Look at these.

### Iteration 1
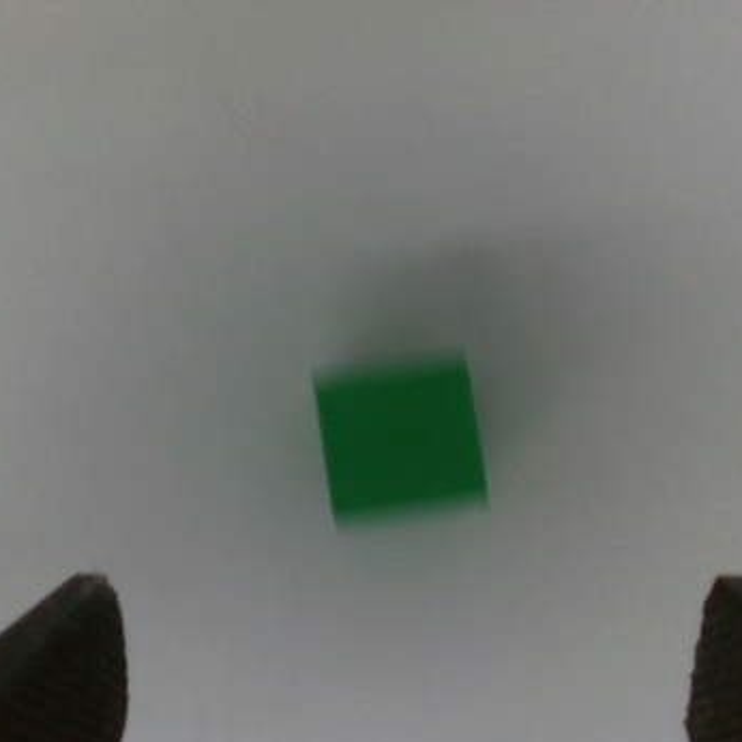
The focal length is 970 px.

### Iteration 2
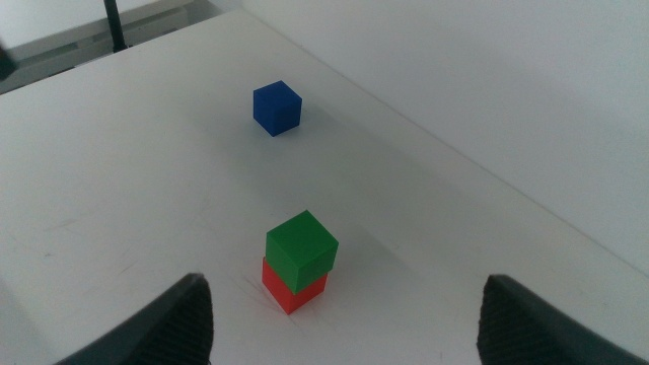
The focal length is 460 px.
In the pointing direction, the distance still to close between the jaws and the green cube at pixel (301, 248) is 27.6 centimeters.

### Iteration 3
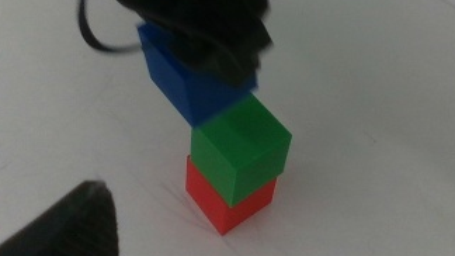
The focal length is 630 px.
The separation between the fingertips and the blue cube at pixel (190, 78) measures 22.2 centimeters.
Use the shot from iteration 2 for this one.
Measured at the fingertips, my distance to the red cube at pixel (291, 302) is 35.9 centimeters.
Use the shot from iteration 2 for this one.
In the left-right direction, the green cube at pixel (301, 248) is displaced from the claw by 2.7 centimeters to the left.
